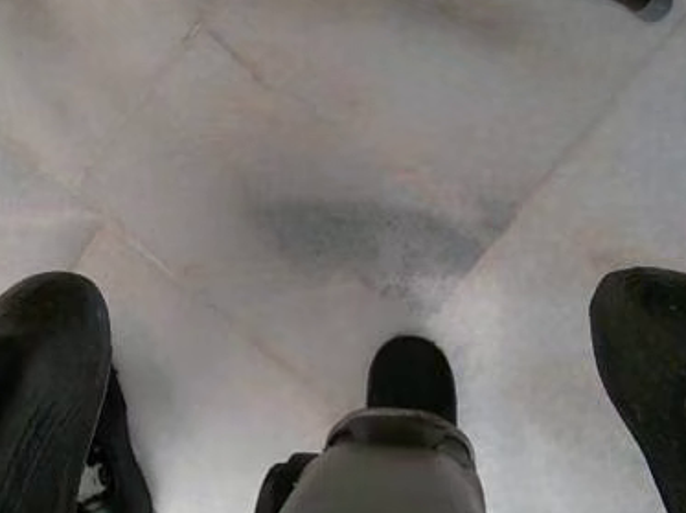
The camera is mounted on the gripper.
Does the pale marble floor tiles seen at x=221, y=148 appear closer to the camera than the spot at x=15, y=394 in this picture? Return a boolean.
false
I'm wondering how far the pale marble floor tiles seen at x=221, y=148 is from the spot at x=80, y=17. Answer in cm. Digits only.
18.9
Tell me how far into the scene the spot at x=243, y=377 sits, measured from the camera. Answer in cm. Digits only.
64.0
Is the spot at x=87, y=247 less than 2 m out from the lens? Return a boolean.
true
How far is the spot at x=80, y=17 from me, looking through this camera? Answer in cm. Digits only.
66.8
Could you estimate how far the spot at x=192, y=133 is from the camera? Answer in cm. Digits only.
65.4
